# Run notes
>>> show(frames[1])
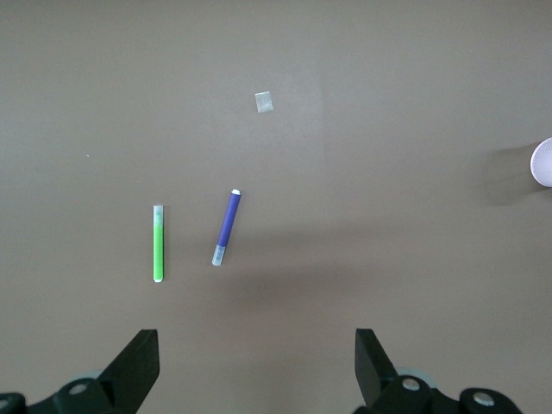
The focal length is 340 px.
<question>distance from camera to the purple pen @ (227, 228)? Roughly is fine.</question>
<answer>554 mm</answer>
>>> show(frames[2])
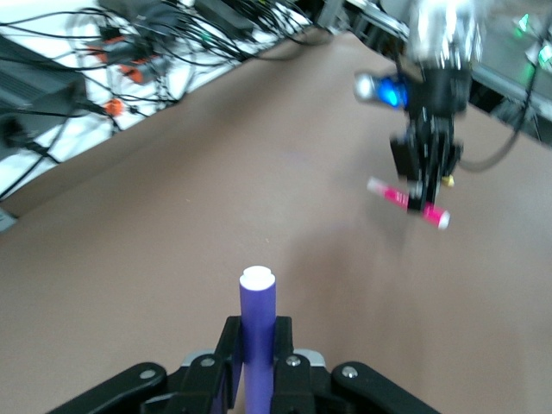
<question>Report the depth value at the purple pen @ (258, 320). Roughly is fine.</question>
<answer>142 mm</answer>
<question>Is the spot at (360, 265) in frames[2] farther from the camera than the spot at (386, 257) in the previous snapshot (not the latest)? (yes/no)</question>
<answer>no</answer>
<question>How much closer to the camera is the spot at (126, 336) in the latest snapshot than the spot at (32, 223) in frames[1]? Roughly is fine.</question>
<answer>232 mm</answer>
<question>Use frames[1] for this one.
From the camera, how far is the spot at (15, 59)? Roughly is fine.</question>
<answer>524 mm</answer>
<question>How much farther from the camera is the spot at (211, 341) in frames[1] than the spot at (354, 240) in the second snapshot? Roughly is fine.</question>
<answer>82 mm</answer>
